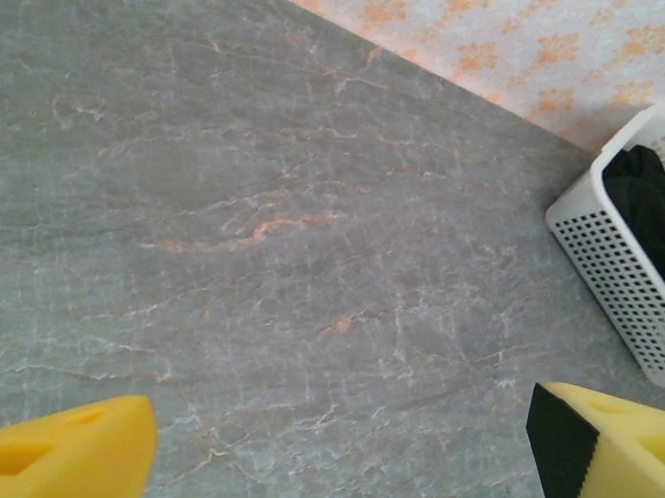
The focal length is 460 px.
Depth difference? the basket located at (x=606, y=261) vs. pixel (x=43, y=327). Answer in centimetres. Digits only.
Answer:
22.2
Say how far the basket located at (x=606, y=261) is from pixel (x=461, y=401). Answer in centimetres. Digits only.
Answer:
25.2
At what distance from the camera does pixel (x=24, y=12) appear, in centimetres? Digits only.
Answer:
36.5
